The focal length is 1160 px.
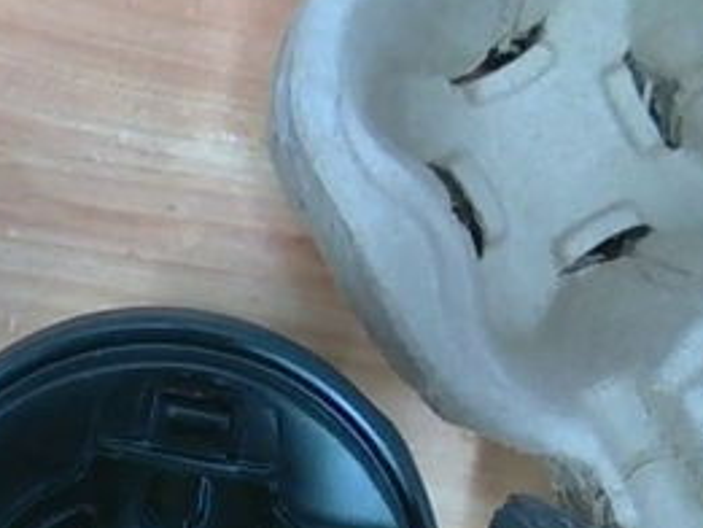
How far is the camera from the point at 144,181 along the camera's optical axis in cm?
26.5

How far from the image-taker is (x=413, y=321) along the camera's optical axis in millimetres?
195

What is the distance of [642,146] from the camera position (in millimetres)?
247

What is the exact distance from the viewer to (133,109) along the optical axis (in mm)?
265

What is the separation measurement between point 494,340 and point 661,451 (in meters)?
0.036

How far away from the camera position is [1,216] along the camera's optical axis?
0.259m

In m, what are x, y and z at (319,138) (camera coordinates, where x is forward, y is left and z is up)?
(0.194, 0.006, 0.020)

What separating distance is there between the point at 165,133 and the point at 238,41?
0.027 meters

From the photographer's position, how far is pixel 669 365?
0.206 meters

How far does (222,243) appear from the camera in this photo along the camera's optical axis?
0.875ft

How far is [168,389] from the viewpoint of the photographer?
0.162 m

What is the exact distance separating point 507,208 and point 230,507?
0.104 metres

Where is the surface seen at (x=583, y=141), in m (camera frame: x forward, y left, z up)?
(0.247, -0.046, 0.024)

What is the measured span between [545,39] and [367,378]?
83mm

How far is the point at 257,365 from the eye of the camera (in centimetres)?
16.6

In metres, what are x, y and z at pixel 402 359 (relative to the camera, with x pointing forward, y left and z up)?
(0.207, -0.008, -0.017)
